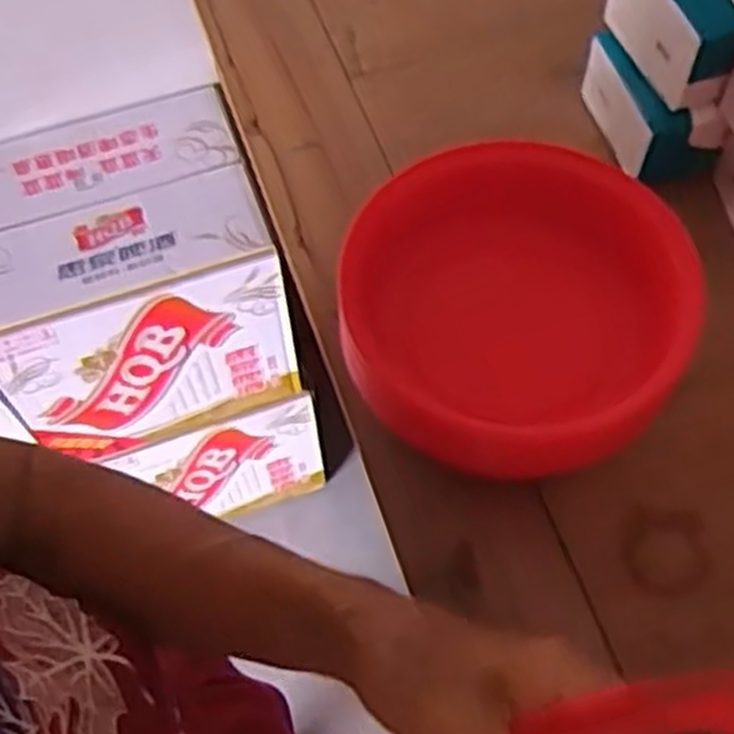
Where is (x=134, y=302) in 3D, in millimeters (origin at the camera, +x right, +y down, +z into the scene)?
(-219, -60, 896)

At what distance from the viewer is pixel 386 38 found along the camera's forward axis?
2.204ft

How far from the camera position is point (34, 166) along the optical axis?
3.132 ft

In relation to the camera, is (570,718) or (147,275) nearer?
(570,718)

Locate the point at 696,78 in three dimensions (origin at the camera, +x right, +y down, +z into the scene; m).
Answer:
(0.181, -0.158, 0.534)

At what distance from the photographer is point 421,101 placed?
657 mm

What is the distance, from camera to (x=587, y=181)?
1.614 ft

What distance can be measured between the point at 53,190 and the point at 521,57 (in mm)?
509

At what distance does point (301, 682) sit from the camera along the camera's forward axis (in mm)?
1219

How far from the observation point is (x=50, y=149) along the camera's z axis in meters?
0.976

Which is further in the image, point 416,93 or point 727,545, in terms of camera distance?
point 416,93

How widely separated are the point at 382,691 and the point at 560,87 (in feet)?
1.525

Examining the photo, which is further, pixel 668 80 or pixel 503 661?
pixel 668 80

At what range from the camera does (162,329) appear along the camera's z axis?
95.0 centimetres

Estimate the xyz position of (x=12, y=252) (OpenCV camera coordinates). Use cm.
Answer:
(-33.7, -10.8, 90.4)

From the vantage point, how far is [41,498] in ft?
1.272

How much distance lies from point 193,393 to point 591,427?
2.356ft

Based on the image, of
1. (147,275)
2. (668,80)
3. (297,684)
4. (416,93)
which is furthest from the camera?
(297,684)

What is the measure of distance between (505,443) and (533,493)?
0.088 metres

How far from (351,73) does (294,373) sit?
0.502 meters

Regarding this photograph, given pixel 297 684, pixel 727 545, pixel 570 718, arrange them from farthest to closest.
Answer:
pixel 297 684 → pixel 727 545 → pixel 570 718

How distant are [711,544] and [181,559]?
0.890 ft

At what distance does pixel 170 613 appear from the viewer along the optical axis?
14.94 inches
